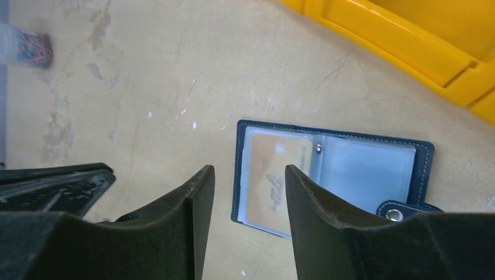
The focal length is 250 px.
Could you check whether the card holder at <372, 168> is right or left of the gripper in this image? right
Holding the camera still, in which sideways direction must the yellow plastic tray at <432, 36> be moved to be centred in the image? left
Picture-wise, does getting the card holder at <372, 168> to the yellow plastic tray at <432, 36> require moving it down or up? up
